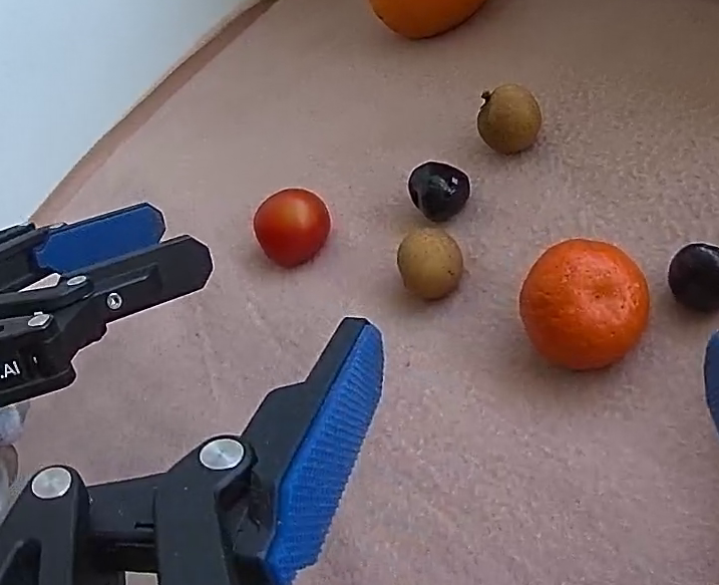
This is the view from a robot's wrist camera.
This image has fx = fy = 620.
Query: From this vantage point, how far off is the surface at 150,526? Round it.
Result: about 0.08 metres
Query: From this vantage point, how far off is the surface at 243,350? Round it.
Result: about 0.26 metres
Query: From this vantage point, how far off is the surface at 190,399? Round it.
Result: about 0.25 metres
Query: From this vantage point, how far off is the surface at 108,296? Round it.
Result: about 0.19 metres
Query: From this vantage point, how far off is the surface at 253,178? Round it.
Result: about 0.32 metres
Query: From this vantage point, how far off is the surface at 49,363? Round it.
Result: about 0.16 metres
